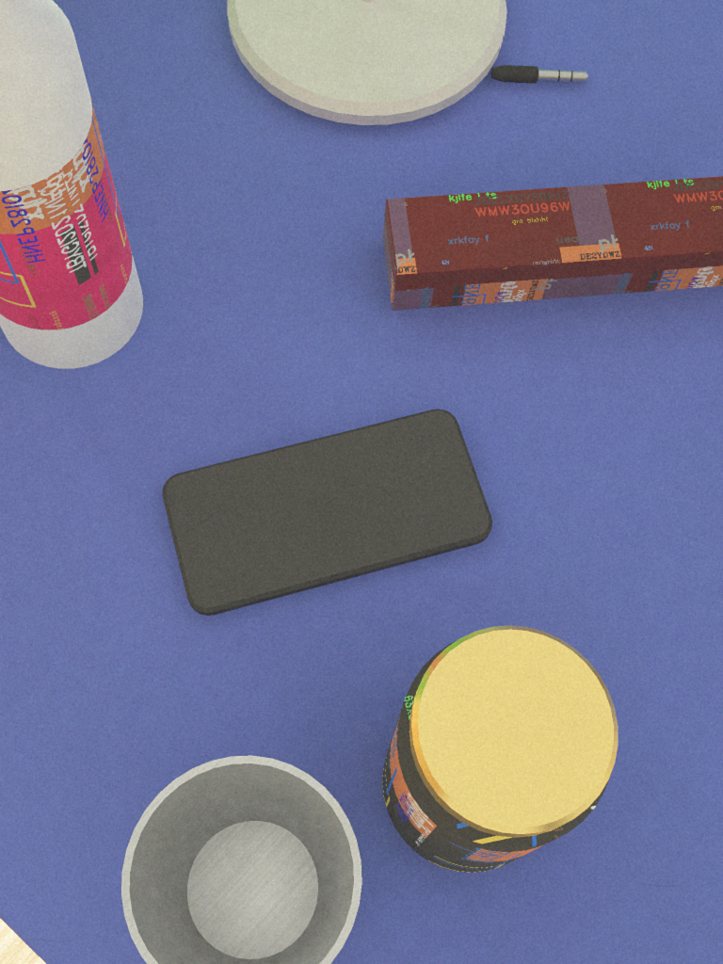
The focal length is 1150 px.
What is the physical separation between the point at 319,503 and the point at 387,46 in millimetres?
284

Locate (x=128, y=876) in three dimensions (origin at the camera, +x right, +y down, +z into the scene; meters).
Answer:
(-0.087, 0.148, 0.430)

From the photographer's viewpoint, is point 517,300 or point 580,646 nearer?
point 580,646

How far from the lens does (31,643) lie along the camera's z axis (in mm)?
544

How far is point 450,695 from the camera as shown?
1.299 feet

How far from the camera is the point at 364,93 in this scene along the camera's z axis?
0.654 m

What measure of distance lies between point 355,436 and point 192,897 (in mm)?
231

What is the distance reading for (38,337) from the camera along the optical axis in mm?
571

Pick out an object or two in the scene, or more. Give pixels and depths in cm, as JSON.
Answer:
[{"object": "jar", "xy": [498, 748], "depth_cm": 39.0}, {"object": "plug", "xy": [535, 74], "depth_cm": 67.5}]

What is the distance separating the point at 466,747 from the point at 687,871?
0.187 metres

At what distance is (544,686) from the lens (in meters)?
0.398

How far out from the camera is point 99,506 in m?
0.572

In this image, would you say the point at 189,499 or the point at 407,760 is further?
the point at 189,499

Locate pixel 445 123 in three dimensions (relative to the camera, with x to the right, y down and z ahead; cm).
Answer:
(4.9, -20.9, 67.0)

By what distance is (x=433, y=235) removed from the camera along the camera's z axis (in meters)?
0.596

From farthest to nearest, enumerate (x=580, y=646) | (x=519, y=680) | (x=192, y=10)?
(x=192, y=10) → (x=580, y=646) → (x=519, y=680)

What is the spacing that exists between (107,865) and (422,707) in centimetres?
19.7

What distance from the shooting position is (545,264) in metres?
0.593
